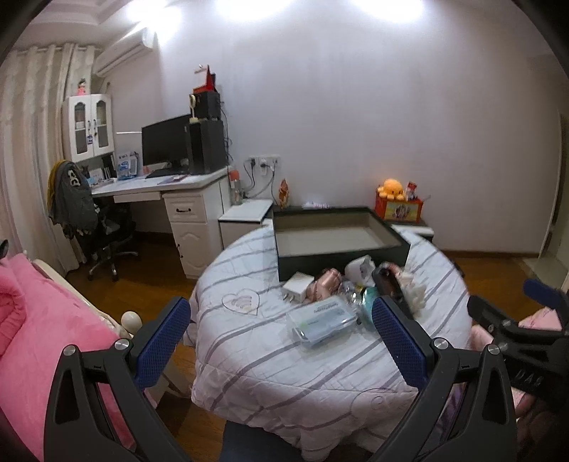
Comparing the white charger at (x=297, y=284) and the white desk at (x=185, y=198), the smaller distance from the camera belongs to the white charger.
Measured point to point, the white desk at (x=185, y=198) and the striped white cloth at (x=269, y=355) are 1194 millimetres apart.
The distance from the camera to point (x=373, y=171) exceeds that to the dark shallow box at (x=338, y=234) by 910 millimetres.
